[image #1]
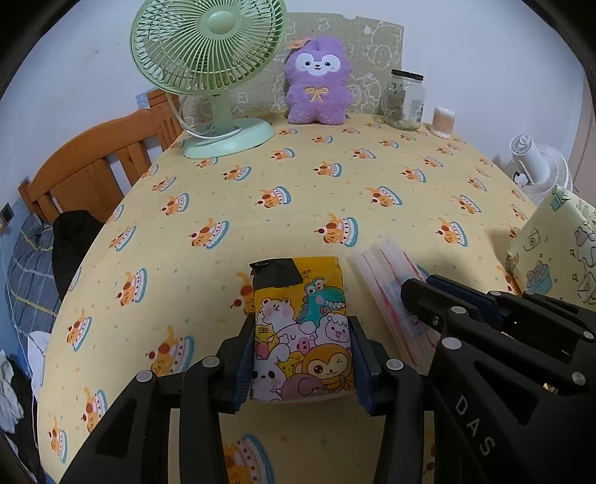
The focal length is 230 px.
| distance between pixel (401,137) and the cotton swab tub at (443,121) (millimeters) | 155 |
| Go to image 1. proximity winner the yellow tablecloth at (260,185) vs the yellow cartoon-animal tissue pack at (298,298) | yellow cartoon-animal tissue pack |
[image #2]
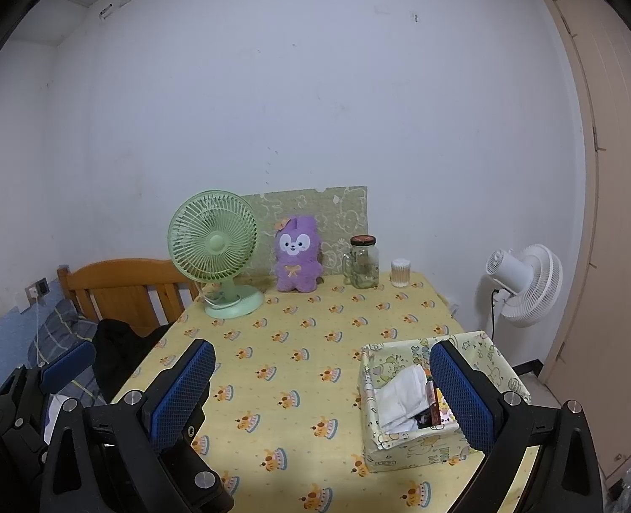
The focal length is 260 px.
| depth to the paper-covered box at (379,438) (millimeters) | 198 |
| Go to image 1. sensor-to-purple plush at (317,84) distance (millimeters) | 348 |
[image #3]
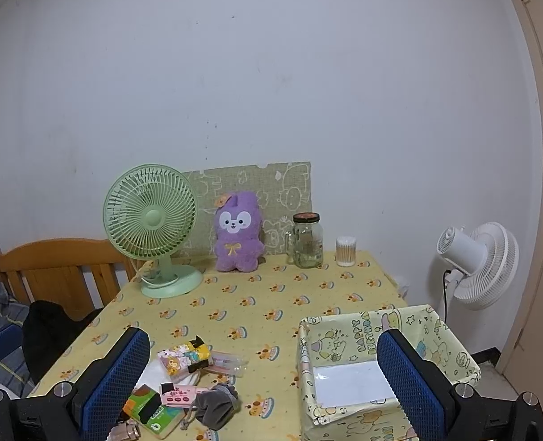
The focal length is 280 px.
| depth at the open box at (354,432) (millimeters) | 203 |
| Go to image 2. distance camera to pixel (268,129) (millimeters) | 709 |
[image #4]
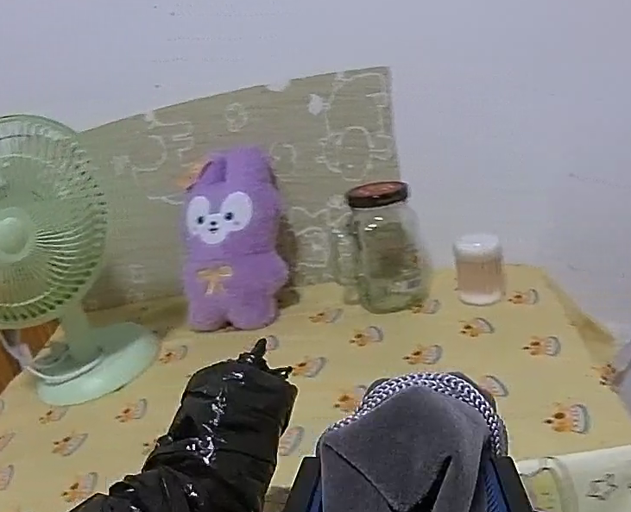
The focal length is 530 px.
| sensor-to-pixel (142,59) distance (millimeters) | 662 |
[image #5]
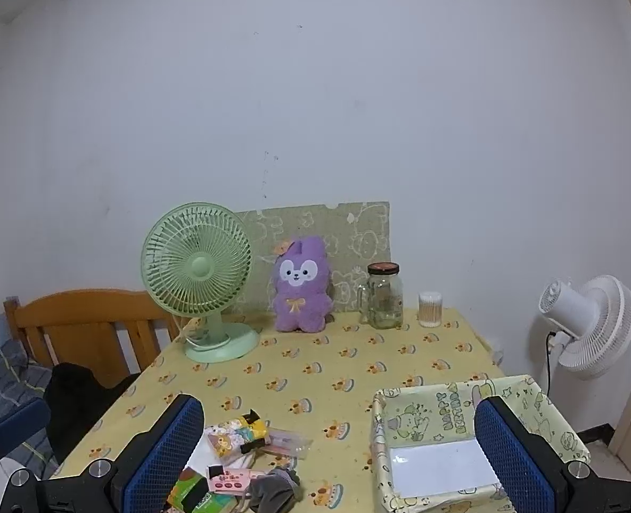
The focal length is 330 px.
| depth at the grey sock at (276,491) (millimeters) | 259 |
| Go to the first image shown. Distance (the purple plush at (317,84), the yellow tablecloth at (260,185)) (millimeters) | 285 |
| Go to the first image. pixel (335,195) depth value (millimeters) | 230 |
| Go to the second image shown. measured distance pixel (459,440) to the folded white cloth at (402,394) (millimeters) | 102 |
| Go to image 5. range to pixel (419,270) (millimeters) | 808 |
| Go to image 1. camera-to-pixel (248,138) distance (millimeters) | 335 |
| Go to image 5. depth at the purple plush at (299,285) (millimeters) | 735 |
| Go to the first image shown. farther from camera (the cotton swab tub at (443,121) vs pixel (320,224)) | cotton swab tub at (443,121) |
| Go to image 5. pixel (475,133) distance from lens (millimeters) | 724 |
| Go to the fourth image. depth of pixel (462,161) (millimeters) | 662 |
